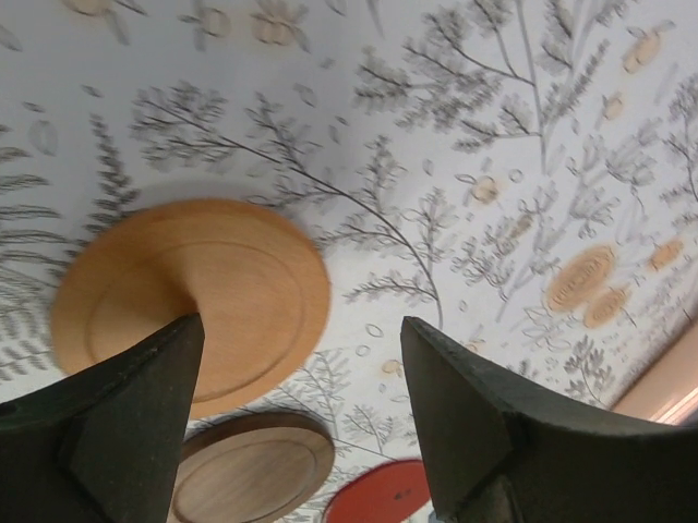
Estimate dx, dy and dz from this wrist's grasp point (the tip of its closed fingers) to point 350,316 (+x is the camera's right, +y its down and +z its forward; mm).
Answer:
(16, 1, 36)

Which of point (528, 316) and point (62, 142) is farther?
point (528, 316)

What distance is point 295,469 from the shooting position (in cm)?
22.4

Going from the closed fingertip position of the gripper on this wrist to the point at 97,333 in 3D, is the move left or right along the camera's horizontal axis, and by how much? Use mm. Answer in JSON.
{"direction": "left", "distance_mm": 62}

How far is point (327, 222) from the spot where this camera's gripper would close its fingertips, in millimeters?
35

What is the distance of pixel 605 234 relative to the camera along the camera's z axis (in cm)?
22.3

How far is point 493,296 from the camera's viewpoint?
0.216 metres

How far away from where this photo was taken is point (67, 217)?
117 millimetres

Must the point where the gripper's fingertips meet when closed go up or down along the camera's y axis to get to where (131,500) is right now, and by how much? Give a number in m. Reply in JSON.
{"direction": "down", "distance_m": 0.025}

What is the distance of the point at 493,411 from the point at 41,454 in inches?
2.60

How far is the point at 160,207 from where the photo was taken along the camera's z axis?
0.126 metres

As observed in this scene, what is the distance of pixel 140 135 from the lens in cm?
11.4

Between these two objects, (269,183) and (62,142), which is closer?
(62,142)

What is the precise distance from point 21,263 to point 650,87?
0.215 m

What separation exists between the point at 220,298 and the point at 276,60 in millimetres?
73

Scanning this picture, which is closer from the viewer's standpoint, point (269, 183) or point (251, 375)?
point (269, 183)

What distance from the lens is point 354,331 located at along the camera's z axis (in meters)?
0.191

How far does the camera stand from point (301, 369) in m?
0.191

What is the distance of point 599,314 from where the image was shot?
265 mm

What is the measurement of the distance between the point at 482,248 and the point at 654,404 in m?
0.225

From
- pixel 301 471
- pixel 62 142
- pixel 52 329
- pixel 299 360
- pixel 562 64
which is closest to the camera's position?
pixel 62 142

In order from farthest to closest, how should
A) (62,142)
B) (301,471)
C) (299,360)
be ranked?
(301,471)
(299,360)
(62,142)

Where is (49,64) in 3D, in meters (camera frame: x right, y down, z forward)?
(-0.066, -0.044, 0.097)

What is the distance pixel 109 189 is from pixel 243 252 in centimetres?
4.2

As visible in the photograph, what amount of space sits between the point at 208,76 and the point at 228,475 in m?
0.172

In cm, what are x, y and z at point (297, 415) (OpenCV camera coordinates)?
(-2.3, 6.9, 20.6)

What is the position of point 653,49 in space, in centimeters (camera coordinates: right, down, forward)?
(10.3, -7.2, 16.9)
